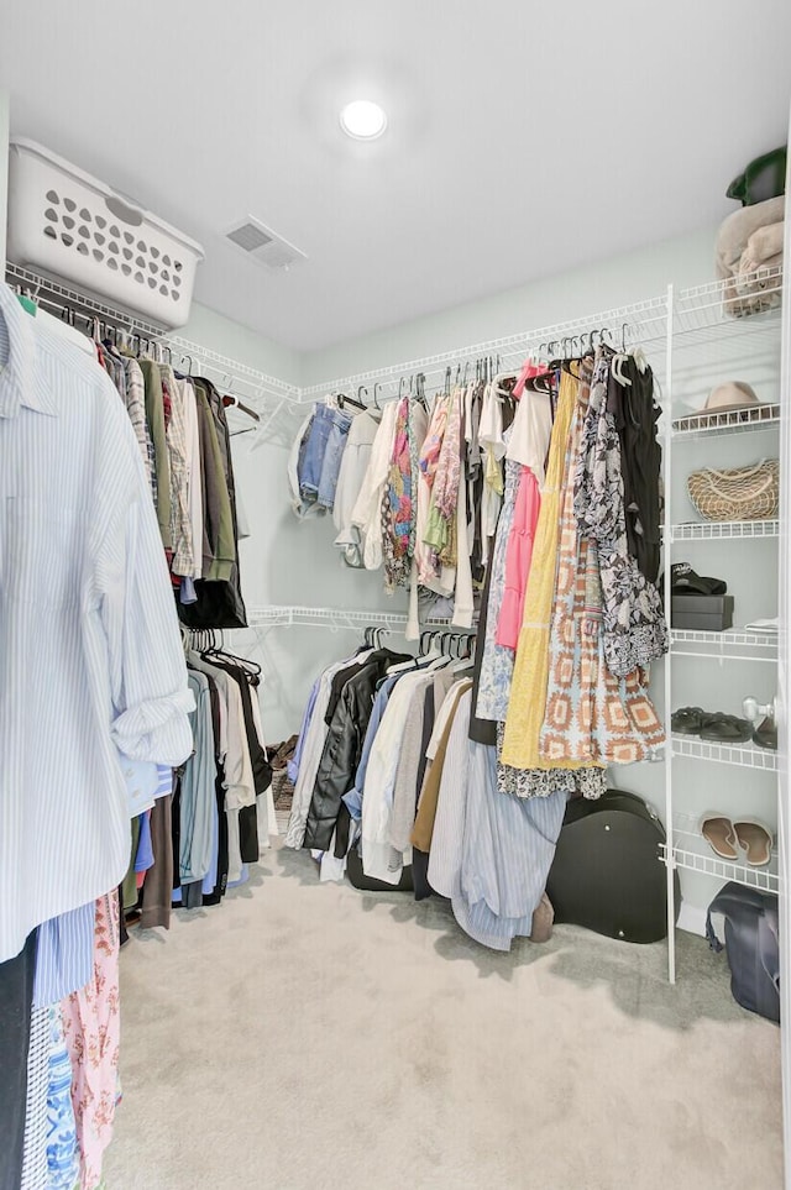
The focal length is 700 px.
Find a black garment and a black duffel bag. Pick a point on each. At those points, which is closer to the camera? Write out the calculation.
Black garment: at (221, 590), depth ≈ 208.7 cm
Black duffel bag: at (749, 947), depth ≈ 170.2 cm
Comparison: 170.2 < 208.7
Answer: black duffel bag
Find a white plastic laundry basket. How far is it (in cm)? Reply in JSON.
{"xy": [97, 237], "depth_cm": 180.7}
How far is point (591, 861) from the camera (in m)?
1.98
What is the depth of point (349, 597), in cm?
289.8
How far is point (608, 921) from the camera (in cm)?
197.3
